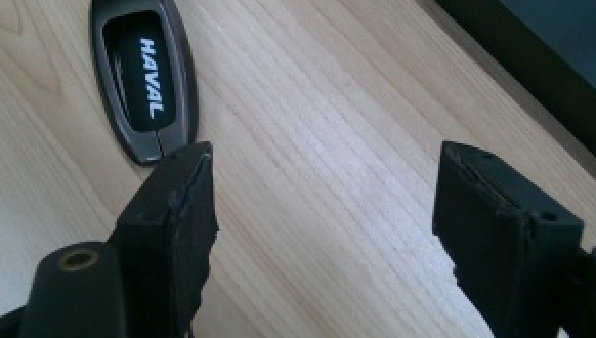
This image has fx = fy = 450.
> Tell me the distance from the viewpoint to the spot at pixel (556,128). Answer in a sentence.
The camera sees the spot at pixel (556,128) at a depth of 7.7 inches.
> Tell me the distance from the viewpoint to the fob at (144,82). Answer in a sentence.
The camera sees the fob at (144,82) at a depth of 7.4 inches.
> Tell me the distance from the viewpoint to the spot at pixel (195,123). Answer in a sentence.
The camera sees the spot at pixel (195,123) at a depth of 7.3 inches.
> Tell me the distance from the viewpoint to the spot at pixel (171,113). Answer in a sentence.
The camera sees the spot at pixel (171,113) at a depth of 7.3 inches.
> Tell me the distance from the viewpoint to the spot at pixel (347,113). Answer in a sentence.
The camera sees the spot at pixel (347,113) at a depth of 7.7 inches.
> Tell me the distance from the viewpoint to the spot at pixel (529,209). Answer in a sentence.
The camera sees the spot at pixel (529,209) at a depth of 2.8 inches.
